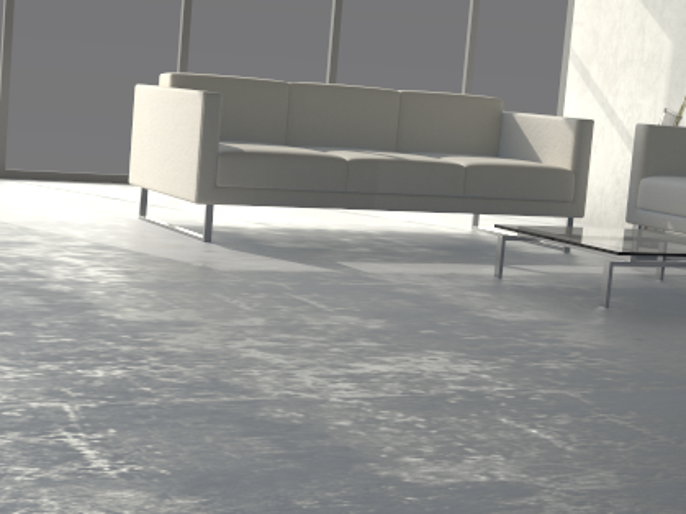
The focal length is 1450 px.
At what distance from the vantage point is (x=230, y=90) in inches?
248

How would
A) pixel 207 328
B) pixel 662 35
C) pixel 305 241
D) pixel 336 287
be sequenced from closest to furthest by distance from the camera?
pixel 207 328, pixel 336 287, pixel 305 241, pixel 662 35

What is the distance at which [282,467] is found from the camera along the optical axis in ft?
8.24

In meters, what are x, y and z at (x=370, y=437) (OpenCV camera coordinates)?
(0.05, 0.35, 2.78)

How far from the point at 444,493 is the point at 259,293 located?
2112 millimetres

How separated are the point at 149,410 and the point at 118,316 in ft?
3.46

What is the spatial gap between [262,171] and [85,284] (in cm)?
152

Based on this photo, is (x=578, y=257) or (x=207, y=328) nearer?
(x=207, y=328)

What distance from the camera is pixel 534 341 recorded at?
13.3ft

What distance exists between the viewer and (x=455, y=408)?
3105 mm

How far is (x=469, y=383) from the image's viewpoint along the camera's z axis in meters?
3.38

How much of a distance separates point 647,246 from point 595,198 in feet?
9.75

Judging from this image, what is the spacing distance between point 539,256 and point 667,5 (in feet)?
6.52

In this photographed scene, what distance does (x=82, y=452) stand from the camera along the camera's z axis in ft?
8.17

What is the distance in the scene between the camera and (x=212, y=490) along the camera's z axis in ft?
7.67

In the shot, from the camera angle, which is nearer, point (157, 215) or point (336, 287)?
point (336, 287)

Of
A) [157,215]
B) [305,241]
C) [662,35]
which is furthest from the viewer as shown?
[662,35]

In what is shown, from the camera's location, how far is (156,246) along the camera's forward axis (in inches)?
215

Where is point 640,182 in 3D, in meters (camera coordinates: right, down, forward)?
(1.29, -0.32, 6.39)

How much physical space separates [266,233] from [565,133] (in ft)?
4.70

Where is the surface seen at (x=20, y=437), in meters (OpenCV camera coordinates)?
(-0.57, 0.32, 2.55)

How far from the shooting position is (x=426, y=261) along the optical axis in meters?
5.72
